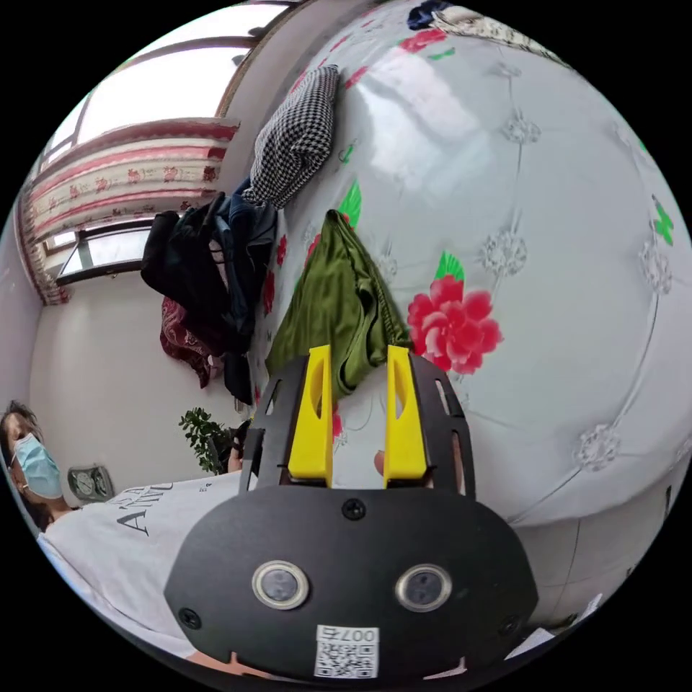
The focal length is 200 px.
Query: Which of the point at x=404, y=220 and the point at x=519, y=424 is the camera farther from?
Result: The point at x=404, y=220 is the more distant one.
Query: Depth estimate for the point at x=244, y=266, please. Give it in meters.
Result: Roughly 0.715 m.
Query: Hey, which is nearer the camera, the point at x=407, y=305 or the point at x=173, y=320?
Result: Pretty sure it's the point at x=407, y=305.
Query: Roughly how far is the point at x=407, y=305 from the point at x=407, y=246 in the actual scene? Give it in meters.
Result: Roughly 0.075 m in a straight line.
Query: How far into the scene is the point at x=407, y=246, counting from the camera? Give it in meters.
Result: About 0.223 m.
Query: How far into the scene is the point at x=436, y=222, counting from the camera? Give it in meters.
Result: 0.186 m from the camera.
Query: Roughly how far is the point at x=244, y=266 from the point at x=173, y=320 in the actual scene? Give it in meters.
Result: About 1.344 m, straight-line.
